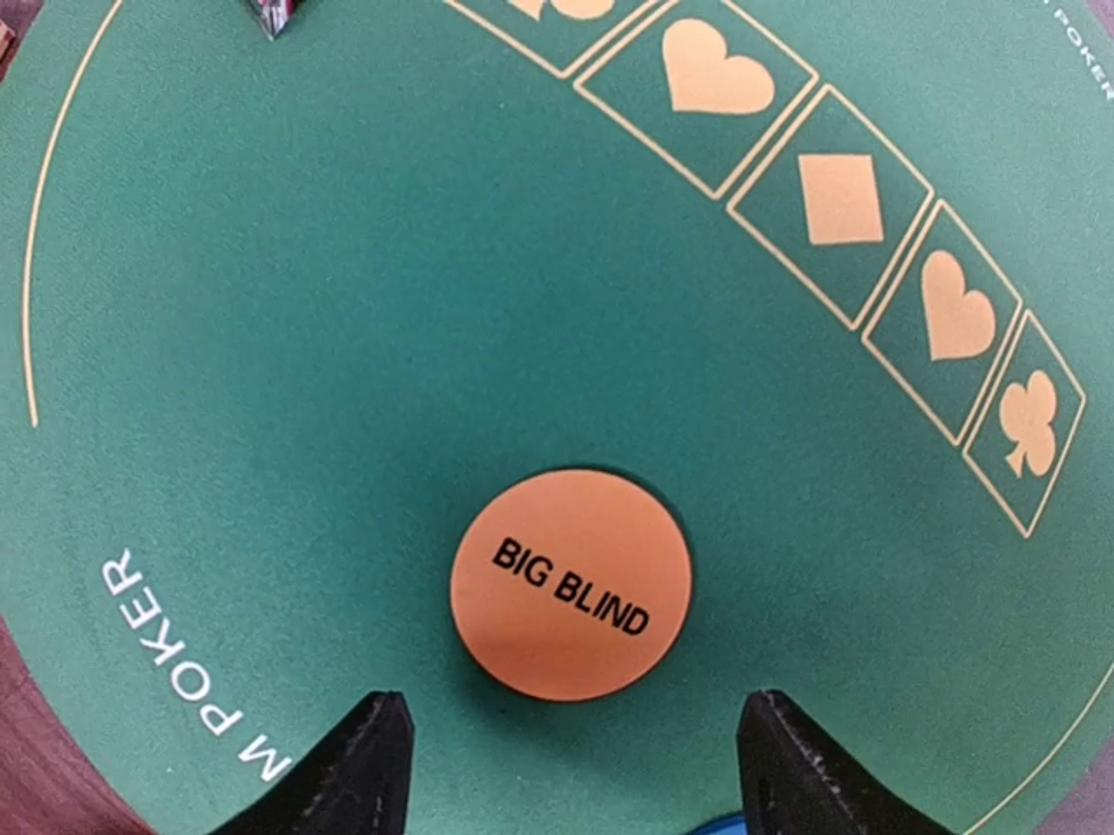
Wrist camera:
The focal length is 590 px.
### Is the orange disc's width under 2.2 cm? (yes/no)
no

